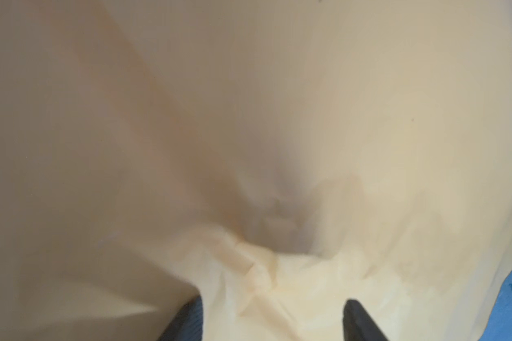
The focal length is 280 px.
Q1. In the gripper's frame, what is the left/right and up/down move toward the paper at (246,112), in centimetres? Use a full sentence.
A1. Shift 0.5 cm left and 6.1 cm up.

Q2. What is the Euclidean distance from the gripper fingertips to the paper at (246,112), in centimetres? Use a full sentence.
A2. The paper sits 6.6 cm from the gripper's fingertips.

